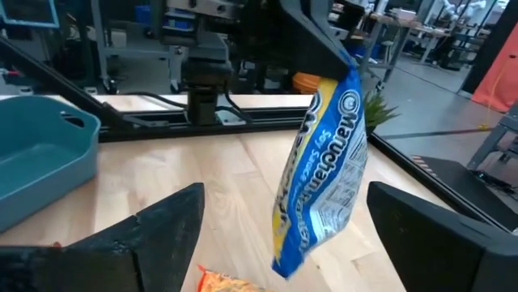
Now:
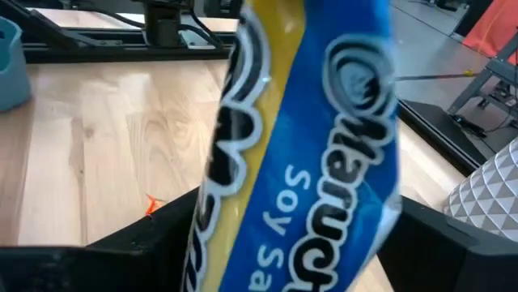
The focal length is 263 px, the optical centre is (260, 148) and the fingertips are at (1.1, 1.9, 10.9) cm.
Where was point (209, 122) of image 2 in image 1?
[244, 192]
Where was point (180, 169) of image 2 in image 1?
[222, 238]
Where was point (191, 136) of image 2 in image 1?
[229, 206]
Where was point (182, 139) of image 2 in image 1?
[222, 209]
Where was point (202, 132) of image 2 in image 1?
[239, 202]
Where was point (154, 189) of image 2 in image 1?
[202, 258]
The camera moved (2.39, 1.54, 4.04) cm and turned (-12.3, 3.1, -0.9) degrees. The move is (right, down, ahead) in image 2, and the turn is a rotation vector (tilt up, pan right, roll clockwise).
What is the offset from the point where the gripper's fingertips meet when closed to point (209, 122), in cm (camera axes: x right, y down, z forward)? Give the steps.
Same point in image 1: (244, 192)
Lens distortion: small
With the camera's turn undone = (244, 192) rotated by (12.3, -3.1, 0.9) degrees = (230, 135)
Shift in x = 230 - 209 = 21 px
Pixels from centre = 230 - 260 = -30 px
Depth = (focal length * move right - pixels from centre * move ahead) / shift = (263 * 2.39 - (-30) * 4.04) / 21 = (628.57 - (-121.2)) / 21 = 749.77 / 21 = 35.7 cm
Right of the camera = (x - centre x) * depth / focal length = (209 - 260) * 35.7 / 263 = -6.9 cm
Down from the camera = (y - centre y) * depth / focal length = (122 - 148) * 35.7 / 263 = -3.5 cm
From the fingertips = (right, down, depth) - fingertips = (-6.9, -3.5, 35.7) - (1.1, 1.9, 10.9) = (-8.0, -5.4, 24.8) cm
Between the fingers? no
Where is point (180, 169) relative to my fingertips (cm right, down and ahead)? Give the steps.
Same point in image 1: (222, 238)
Lens distortion: small
With the camera's turn undone = (222, 238) rotated by (12.3, -3.1, 0.9) degrees = (209, 178)
Shift in x = 209 - 180 = 29 px
Pixels from centre = 209 - 260 = -51 px
Depth = (focal length * move right - pixels from centre * move ahead) / shift = (263 * 2.39 - (-51) * 4.04) / 29 = (628.57 - (-206.04)) / 29 = 834.61 / 29 = 28.8 cm
Right of the camera = (x - centre x) * depth / focal length = (180 - 260) * 28.8 / 263 = -8.8 cm
Down from the camera = (y - centre y) * depth / focal length = (169 - 148) * 28.8 / 263 = 2.3 cm
From the fingertips = (right, down, depth) - fingertips = (-8.8, 2.3, 28.8) - (1.1, 1.9, 10.9) = (-9.9, 0.4, 17.9) cm
Between the fingers? no
